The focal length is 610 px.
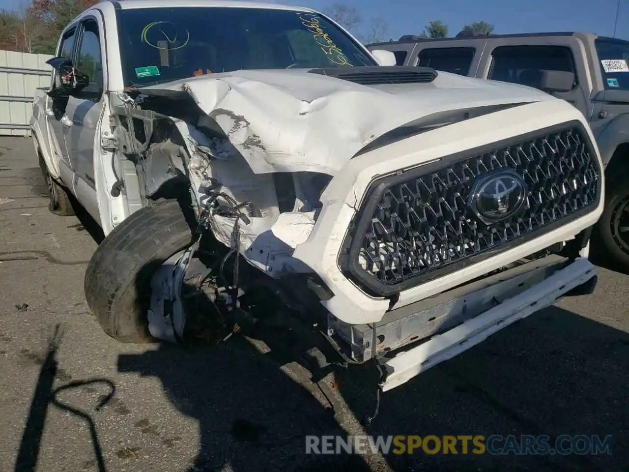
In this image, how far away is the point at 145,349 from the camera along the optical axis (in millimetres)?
3615

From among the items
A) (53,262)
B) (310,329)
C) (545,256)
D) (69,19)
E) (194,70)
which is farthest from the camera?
(69,19)

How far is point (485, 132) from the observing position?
242 centimetres

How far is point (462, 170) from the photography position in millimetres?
2355

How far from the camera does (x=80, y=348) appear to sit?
361cm

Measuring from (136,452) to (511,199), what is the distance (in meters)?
1.92

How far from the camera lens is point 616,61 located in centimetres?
558

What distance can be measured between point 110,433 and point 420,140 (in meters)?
1.91

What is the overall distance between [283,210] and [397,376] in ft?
2.99

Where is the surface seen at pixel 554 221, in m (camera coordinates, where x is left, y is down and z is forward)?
(-1.05, -0.07, 2.67)

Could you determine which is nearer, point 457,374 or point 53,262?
point 457,374

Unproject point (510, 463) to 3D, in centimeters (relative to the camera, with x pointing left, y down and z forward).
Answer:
(-84, 98, 262)

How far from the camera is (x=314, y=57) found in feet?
13.4

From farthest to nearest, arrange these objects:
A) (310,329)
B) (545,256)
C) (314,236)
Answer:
(545,256) > (310,329) > (314,236)

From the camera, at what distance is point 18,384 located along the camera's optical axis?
10.5 ft

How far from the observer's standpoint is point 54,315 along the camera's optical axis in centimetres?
409

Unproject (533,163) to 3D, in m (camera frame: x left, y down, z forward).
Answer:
(-0.92, -0.30, 2.56)

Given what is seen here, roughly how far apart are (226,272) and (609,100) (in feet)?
12.8

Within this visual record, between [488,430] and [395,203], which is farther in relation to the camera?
[488,430]

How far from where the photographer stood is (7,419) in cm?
288

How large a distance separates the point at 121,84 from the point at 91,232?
285 cm

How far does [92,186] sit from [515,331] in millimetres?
3070
